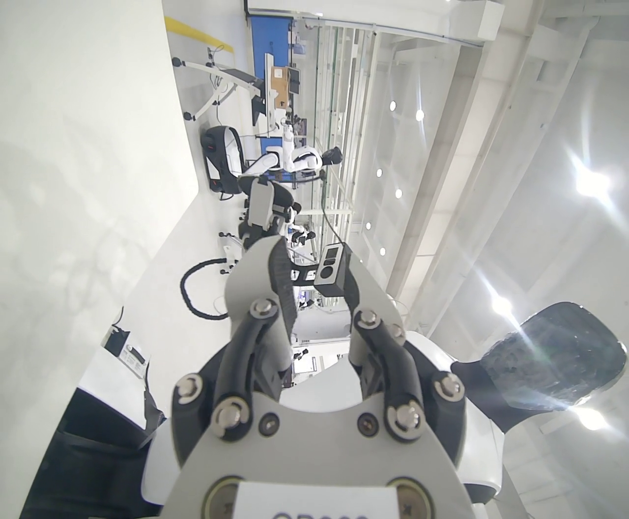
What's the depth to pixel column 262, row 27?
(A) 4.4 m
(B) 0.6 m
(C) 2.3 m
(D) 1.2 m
A
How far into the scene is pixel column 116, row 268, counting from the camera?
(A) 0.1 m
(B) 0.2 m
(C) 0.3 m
C
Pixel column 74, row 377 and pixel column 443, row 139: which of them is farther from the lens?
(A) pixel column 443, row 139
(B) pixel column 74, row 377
A
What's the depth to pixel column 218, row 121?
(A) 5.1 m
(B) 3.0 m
B
